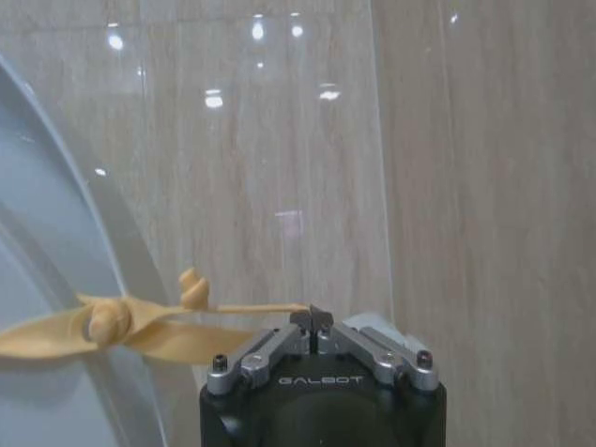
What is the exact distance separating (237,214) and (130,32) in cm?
35.7

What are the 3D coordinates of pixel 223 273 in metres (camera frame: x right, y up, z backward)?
(-0.143, -0.072, -0.584)

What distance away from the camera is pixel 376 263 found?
1.950 ft

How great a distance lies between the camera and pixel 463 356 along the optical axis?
1.416 ft

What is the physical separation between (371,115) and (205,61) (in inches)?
13.86

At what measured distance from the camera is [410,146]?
0.564 meters

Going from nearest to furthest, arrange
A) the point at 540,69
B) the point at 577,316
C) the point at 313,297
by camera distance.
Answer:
the point at 577,316, the point at 540,69, the point at 313,297

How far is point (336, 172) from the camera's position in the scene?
0.613 m

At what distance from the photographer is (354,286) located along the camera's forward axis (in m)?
0.588

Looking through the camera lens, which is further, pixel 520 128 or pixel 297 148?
pixel 297 148

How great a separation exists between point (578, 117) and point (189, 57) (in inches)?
24.34

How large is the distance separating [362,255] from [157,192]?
414 millimetres

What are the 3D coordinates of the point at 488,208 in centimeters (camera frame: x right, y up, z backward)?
(23.3, 1.3, -36.5)

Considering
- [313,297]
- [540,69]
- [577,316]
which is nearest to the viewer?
[577,316]

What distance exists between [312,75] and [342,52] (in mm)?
77

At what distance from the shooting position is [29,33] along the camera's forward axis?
0.608 meters

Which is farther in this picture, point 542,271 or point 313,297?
point 313,297

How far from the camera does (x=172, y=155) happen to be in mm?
603

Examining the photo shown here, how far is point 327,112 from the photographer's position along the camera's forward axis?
0.626 meters

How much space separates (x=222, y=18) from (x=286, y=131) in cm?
22.4

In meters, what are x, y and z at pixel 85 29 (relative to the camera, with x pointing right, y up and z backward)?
(-0.429, 0.294, -0.614)

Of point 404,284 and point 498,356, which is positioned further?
point 404,284

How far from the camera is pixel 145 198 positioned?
1.945 feet
